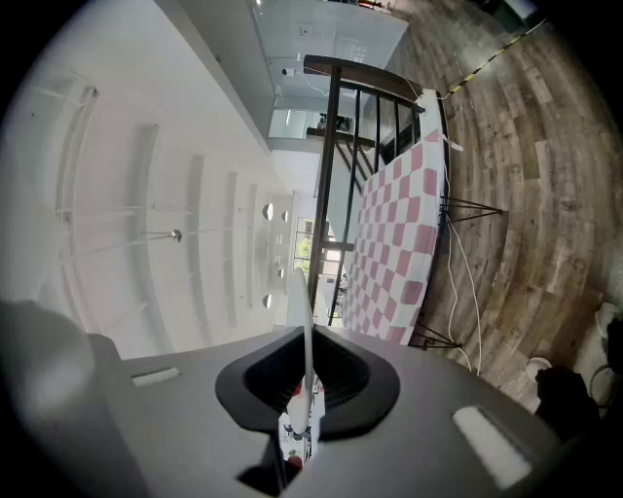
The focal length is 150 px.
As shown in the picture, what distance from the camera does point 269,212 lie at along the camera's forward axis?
4.02 meters

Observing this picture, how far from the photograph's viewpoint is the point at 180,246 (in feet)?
8.23

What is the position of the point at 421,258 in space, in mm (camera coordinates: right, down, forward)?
(334, 21, 386)

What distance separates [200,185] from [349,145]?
3.24 m

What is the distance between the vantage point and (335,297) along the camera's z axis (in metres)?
1.15

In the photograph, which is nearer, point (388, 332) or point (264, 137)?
point (388, 332)

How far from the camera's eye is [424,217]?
0.37m

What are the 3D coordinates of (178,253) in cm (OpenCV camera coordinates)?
(-280.5, 4.0, 247.0)

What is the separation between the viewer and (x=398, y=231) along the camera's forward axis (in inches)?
19.13

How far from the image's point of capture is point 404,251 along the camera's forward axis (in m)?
0.44

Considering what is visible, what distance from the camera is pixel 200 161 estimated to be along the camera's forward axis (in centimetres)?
254.9

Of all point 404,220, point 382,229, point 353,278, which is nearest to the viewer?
point 404,220

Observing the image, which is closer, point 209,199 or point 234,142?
point 234,142

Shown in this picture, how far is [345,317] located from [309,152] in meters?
3.59

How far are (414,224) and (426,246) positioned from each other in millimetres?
79

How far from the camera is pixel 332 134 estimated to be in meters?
0.90

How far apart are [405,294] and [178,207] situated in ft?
12.08
